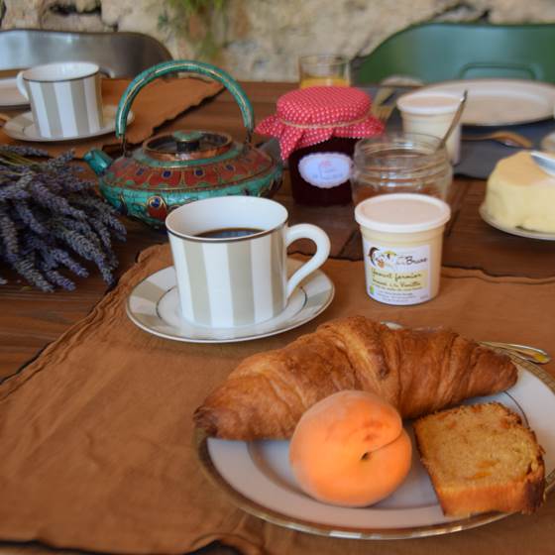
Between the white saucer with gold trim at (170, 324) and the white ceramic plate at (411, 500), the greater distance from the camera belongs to the white saucer with gold trim.
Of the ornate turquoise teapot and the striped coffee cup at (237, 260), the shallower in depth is the striped coffee cup.
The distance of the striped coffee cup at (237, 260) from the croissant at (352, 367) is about fourteen centimetres.
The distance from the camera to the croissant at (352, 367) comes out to seventy-two centimetres.
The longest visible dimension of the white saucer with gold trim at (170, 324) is fourteen centimetres.
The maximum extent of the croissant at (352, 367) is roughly eighteen centimetres.
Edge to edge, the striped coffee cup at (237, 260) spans ten centimetres.
